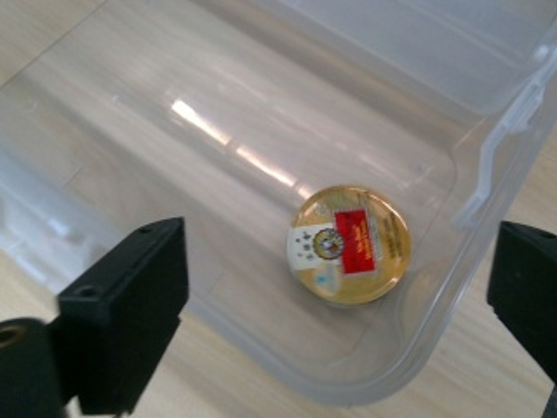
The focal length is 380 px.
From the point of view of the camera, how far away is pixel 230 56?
29.5 centimetres

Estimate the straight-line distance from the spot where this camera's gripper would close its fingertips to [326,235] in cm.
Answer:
11.0

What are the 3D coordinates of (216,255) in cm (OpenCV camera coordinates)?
(-3.9, 2.9, 24.2)

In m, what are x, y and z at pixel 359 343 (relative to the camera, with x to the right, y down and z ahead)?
(0.049, 0.080, 0.223)

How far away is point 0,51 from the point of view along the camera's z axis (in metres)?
0.300

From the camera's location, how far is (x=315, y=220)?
0.224 meters

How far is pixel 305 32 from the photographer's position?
301 millimetres

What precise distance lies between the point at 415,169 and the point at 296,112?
0.094 metres

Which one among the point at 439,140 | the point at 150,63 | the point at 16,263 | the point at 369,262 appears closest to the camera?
the point at 369,262

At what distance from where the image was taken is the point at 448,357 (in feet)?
0.718

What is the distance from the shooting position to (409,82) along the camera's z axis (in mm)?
282

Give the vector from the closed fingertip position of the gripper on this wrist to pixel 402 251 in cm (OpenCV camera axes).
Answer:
(5.6, 1.8, 10.2)

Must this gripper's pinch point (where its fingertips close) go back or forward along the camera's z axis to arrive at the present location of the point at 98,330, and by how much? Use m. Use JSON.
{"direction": "back", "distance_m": 0.050}

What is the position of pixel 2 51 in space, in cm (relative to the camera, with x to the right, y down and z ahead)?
(-21.0, -12.1, 30.0)

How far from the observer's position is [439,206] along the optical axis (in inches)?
9.82

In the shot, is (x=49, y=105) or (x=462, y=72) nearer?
(x=462, y=72)

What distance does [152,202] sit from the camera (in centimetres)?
25.5

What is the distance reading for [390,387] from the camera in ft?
0.704

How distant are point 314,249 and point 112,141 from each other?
0.533 ft

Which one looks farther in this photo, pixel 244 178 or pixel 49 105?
pixel 49 105

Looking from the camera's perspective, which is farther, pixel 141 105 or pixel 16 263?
pixel 141 105

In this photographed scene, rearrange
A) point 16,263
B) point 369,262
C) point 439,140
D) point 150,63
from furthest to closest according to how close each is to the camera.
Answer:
point 150,63 → point 439,140 → point 16,263 → point 369,262

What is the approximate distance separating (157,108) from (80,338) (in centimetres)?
24.3

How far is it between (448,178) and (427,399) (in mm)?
142

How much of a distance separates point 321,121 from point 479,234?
0.133m

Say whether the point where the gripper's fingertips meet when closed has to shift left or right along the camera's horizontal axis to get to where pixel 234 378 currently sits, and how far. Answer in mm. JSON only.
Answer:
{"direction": "left", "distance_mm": 41}

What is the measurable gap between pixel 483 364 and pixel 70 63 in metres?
0.354
